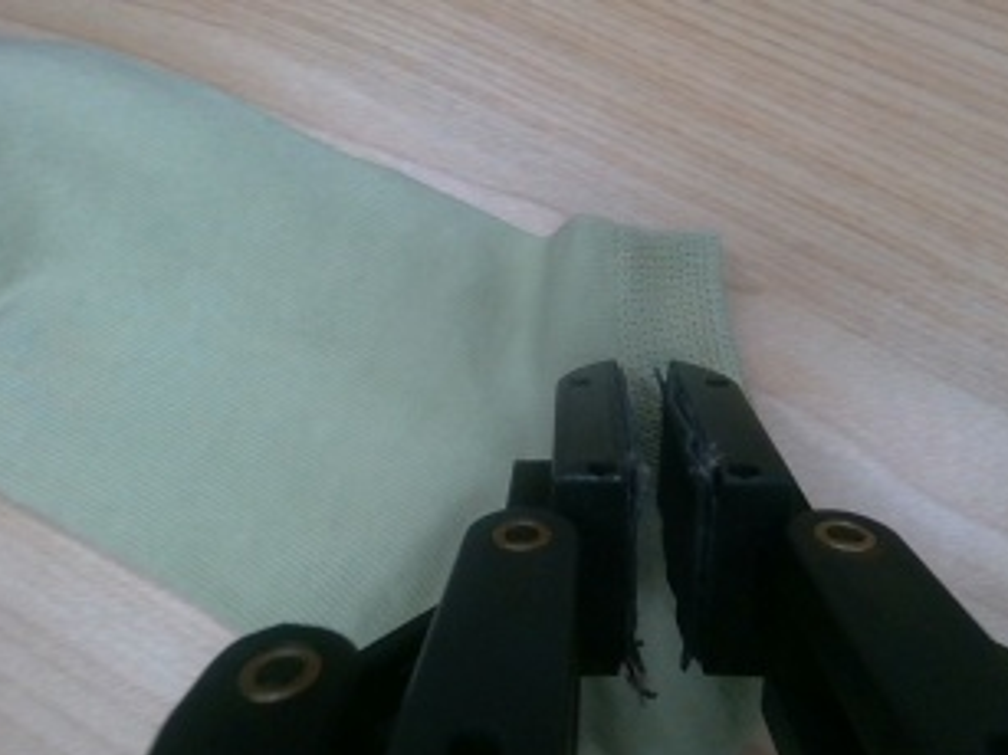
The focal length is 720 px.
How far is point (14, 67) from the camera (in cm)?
10.9
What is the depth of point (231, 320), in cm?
9.8
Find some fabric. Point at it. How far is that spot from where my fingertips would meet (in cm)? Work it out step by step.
Where the fingertips would meet: at (626, 435), depth ~ 11.2 cm
Fabric: at (224, 346), depth ~ 9.7 cm
Forward = object depth - fingertip depth = 9.7 - 11.2 = -1.5 cm
Right of the fingertips ~ -5.6 cm
Down from the fingertips ~ -1.3 cm
Total distance = sqrt(forward**2 + right**2 + down**2) = sqrt((-1.5)**2 + (-5.6)**2 + (-1.3)**2) = 5.9 cm
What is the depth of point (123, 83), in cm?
11.1
